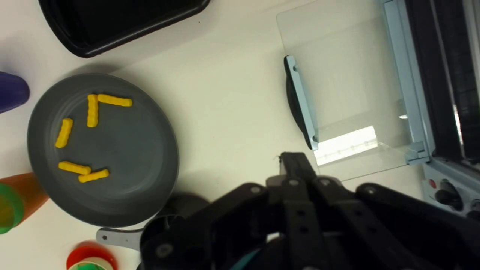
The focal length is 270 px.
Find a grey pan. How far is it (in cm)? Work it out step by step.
Position in the image: (129, 146)
Endpoints: (28, 150), (177, 150)
Size in pixels = 177 - 28 = 149 px
Physical size: about 24.6 cm
Distance = focal length * physical size / size in pixels = 270 * 24.6 / 149 = 44.6 cm
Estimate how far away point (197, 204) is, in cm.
44.4
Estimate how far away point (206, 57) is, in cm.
41.6
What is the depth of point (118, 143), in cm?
45.1
